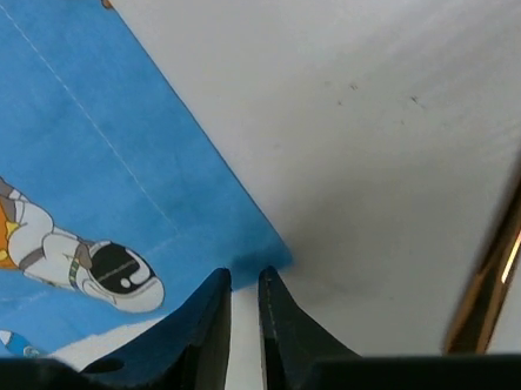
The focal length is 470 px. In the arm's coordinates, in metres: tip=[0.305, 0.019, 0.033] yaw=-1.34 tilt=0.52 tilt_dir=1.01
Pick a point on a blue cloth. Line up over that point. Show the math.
Blue cloth: at (25, 98)
Spot straight below the gripper: (251, 266)
Gap right in the image: about -0.073 m
Gap up in the image: about 0.052 m
Image right, in the arm's axes = (cos(yaw), sin(yaw)) = (cos(-1.34), sin(-1.34)) = (0.229, -0.973)
Image up, in the arm's axes = (-sin(yaw), cos(yaw)) = (0.973, 0.229)
Move = gap right * image right + gap up * image up = -0.073 * (0.229, -0.973) + 0.052 * (0.973, 0.229) = (0.034, 0.083) m
New position = tip + move = (0.305, 0.019) + (0.034, 0.083) = (0.339, 0.102) m
Length of the move = sqrt(0.034^2 + 0.083^2) = 0.090 m
Lined up already (within 0.02 m)? 0.090 >= 0.02, so no
